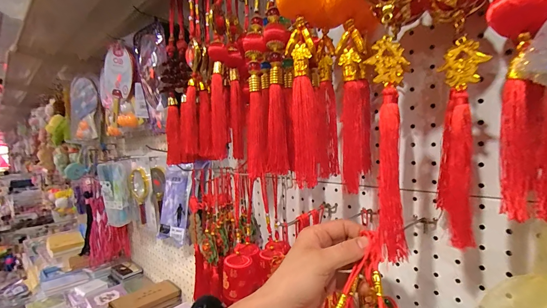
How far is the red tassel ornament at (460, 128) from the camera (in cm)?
26.3
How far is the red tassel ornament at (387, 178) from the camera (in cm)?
25.0
